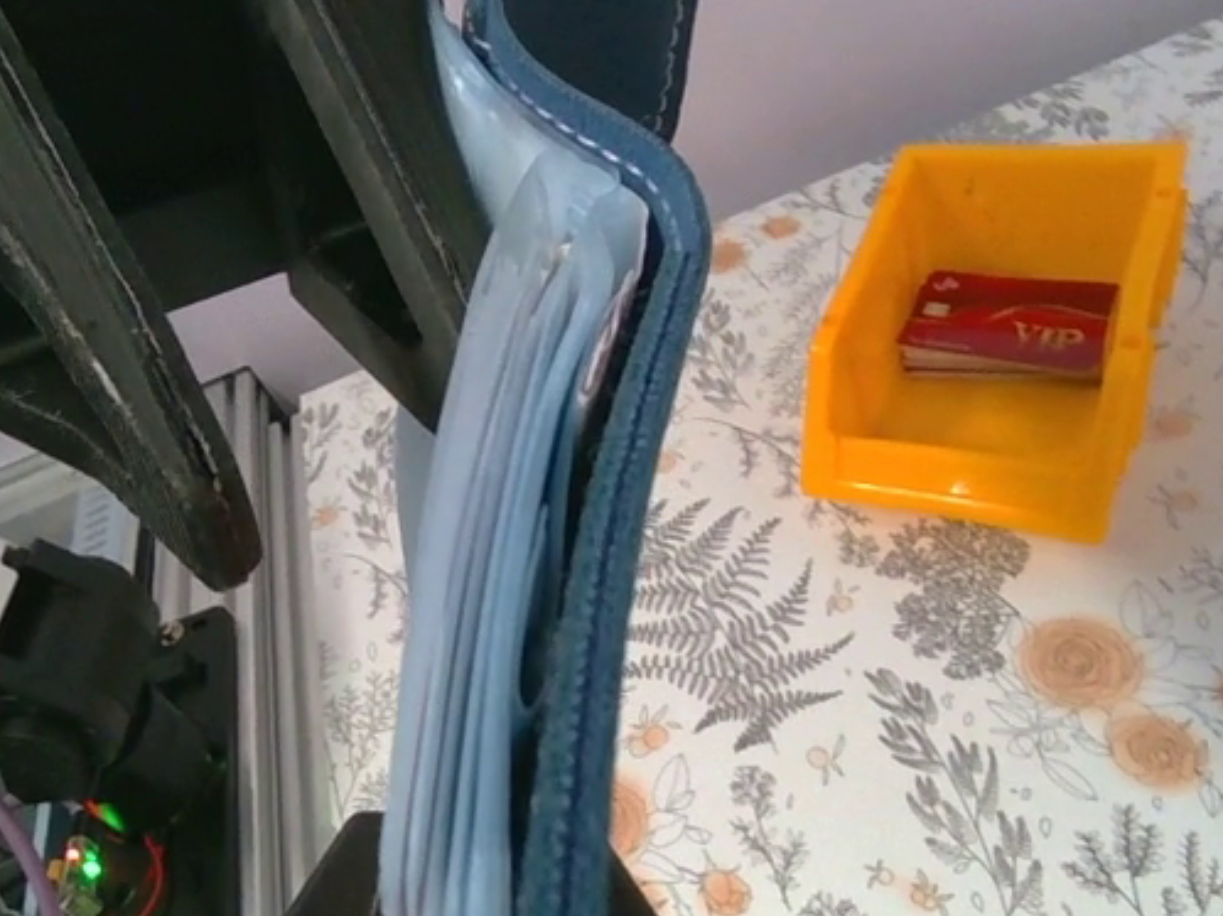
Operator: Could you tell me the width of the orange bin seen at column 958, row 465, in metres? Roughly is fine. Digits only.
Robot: 0.12
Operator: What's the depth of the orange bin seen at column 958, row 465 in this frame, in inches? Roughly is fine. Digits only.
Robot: 17
